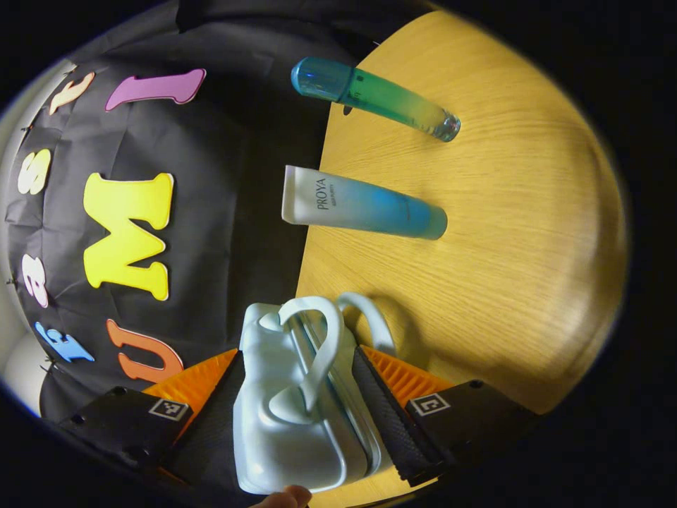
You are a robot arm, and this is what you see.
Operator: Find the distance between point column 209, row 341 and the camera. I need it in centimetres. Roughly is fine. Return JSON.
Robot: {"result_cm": 50}
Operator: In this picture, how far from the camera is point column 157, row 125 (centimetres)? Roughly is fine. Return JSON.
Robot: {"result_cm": 32}
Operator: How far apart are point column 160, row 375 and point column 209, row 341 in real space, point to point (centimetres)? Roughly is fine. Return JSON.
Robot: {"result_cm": 30}
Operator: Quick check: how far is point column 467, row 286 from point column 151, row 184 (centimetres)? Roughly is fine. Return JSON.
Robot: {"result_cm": 60}
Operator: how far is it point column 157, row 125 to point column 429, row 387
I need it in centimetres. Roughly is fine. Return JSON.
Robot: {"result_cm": 68}
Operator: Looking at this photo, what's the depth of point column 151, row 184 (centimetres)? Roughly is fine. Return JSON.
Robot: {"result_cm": 36}
